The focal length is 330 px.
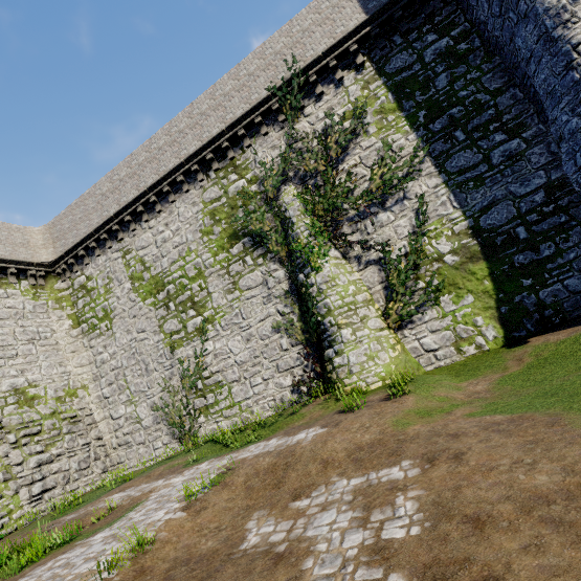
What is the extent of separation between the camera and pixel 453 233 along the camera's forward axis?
497 inches

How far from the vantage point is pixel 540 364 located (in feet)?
30.6

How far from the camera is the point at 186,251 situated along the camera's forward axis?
17217mm

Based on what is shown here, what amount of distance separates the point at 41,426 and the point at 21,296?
290 inches

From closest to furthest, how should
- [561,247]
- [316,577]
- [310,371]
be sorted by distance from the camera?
[316,577], [561,247], [310,371]

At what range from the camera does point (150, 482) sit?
39.2 feet

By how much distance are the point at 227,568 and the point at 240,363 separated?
1071 centimetres

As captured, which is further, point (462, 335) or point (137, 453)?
point (137, 453)

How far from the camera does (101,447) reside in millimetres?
18060

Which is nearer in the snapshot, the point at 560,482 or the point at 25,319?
the point at 560,482

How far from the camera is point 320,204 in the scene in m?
14.2

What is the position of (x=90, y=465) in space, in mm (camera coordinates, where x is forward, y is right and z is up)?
(17048, -10222, -8909)

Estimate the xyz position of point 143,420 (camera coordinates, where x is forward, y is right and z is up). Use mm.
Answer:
(17685, -7771, -6854)

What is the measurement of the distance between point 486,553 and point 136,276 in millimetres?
18580

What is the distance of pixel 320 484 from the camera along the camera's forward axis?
6838 mm

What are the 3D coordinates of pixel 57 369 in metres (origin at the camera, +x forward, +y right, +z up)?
(18.51, -13.00, -4.35)

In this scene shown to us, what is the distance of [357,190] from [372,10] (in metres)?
7.30

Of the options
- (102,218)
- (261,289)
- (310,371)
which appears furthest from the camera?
(102,218)

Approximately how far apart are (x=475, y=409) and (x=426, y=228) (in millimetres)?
7299

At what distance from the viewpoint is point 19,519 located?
13.6m

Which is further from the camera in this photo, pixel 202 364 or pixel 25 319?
pixel 25 319

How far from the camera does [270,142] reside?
15720 mm

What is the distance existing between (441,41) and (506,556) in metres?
16.2
